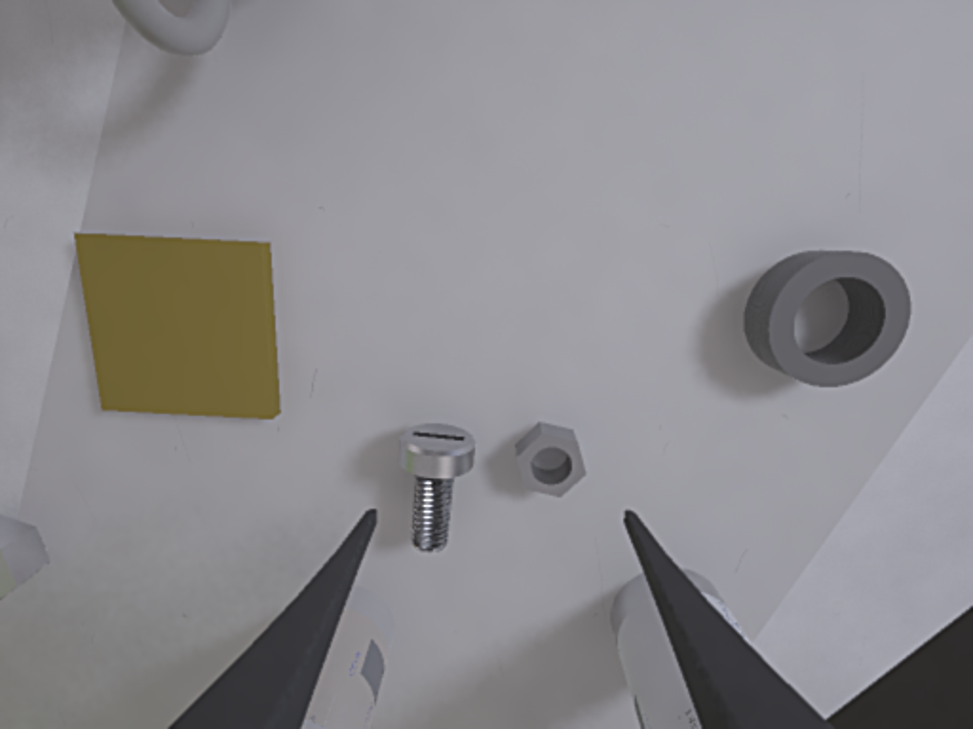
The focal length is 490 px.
The lateral and vertical move bringing the gripper in line with the point at (308, 200) is 7.4 cm to the left and 7.7 cm up.
The displacement from the fingertips to the tile in the end-effector frame is 12.6 cm to the left, 3.0 cm up and 8.0 cm forward.
Measured along the approach axis, the fingertips are short of the point at (350, 494) by 8.5 cm.
The fingertips would draw even with the bolt after a forward move of 5.6 cm.
The straight-line distance between the gripper tips and the nut seen at (557, 475) is 8.9 cm.
Compared with the fingertips, the bolt sits off to the side by 2.4 cm to the left.
My fingers reach the roll of tape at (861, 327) once I move 13.8 cm to the right, 3.1 cm up and 8.0 cm forward.
